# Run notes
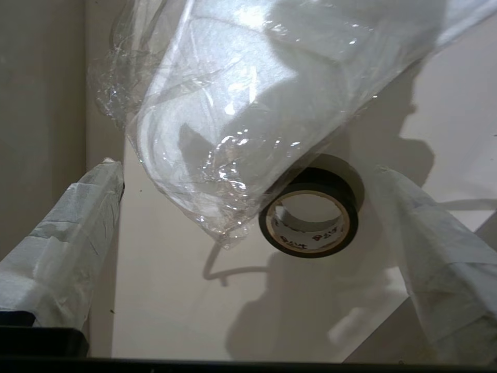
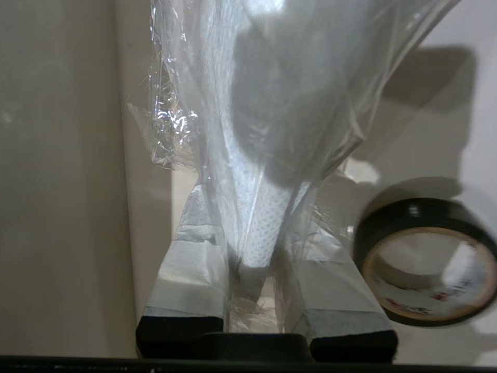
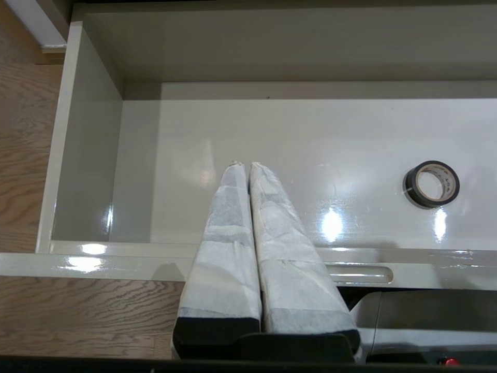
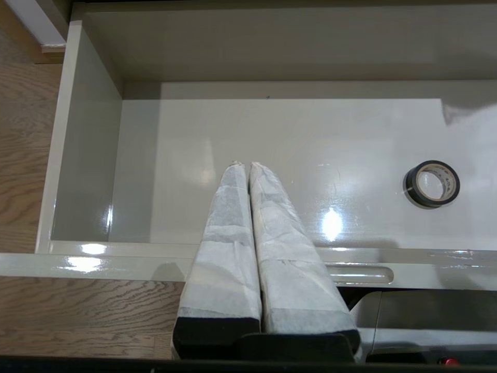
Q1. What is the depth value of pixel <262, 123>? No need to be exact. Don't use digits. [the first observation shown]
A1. seventeen centimetres

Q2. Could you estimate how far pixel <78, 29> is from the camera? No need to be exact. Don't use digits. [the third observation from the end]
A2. seventeen centimetres

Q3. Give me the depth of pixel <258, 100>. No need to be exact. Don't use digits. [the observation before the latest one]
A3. fifty-three centimetres

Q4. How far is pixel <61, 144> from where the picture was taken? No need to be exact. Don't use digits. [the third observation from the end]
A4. nineteen centimetres

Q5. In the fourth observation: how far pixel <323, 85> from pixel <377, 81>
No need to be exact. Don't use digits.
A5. eight centimetres

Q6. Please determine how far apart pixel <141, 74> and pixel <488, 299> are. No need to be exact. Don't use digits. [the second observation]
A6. twenty centimetres

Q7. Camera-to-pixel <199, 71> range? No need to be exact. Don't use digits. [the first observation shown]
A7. seventeen centimetres

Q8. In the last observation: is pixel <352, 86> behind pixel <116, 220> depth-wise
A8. yes

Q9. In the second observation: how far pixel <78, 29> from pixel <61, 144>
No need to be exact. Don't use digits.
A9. seven centimetres

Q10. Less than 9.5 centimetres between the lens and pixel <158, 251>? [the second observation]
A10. no

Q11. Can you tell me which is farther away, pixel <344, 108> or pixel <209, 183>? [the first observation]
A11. pixel <209, 183>

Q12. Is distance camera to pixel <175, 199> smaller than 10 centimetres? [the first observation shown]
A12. no

